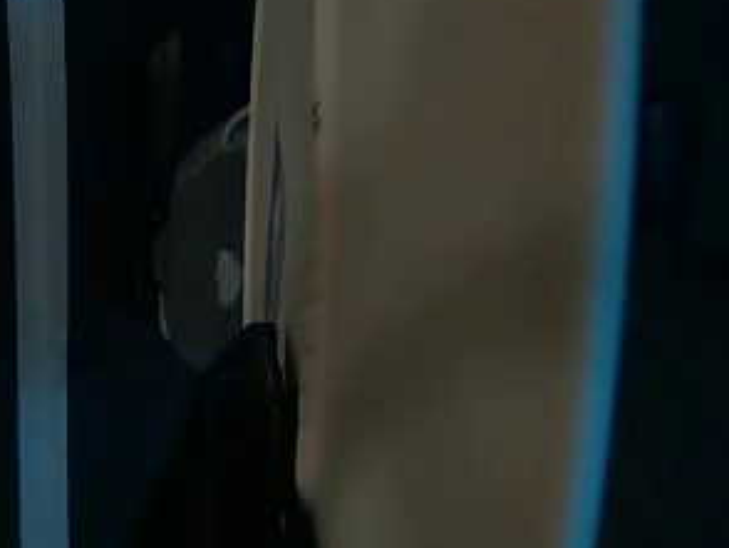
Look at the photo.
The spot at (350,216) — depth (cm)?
7.4

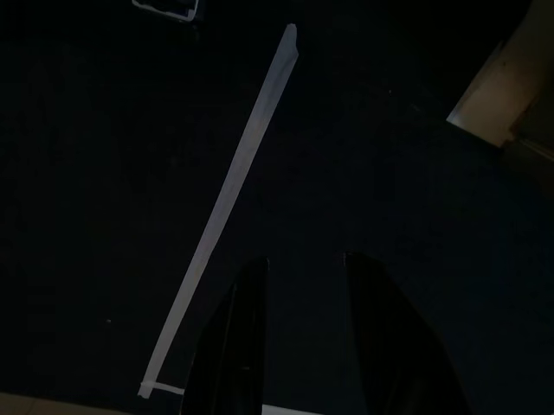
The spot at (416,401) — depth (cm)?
6.1

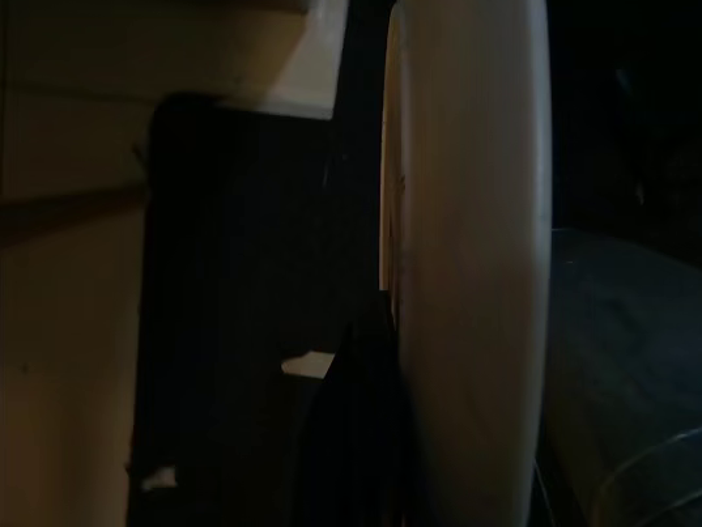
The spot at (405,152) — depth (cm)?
7.8

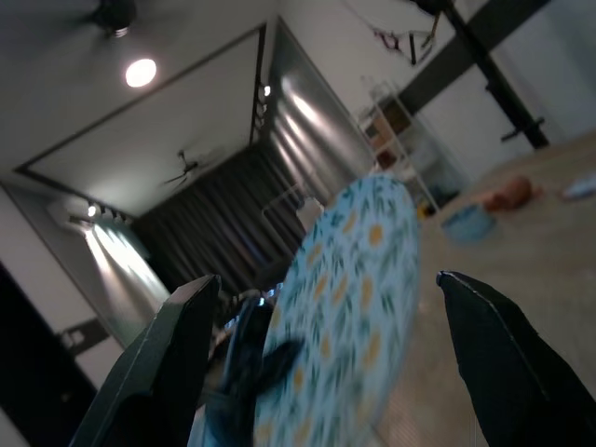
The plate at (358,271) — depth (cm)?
23.3

